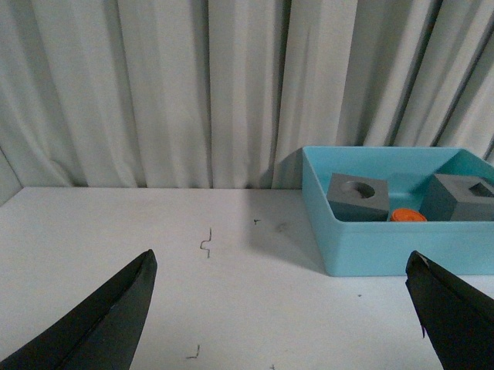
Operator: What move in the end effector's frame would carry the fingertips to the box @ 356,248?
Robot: Right by 13.2 centimeters, down by 19.4 centimeters, forward by 22.7 centimeters.
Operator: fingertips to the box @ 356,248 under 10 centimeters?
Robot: No.
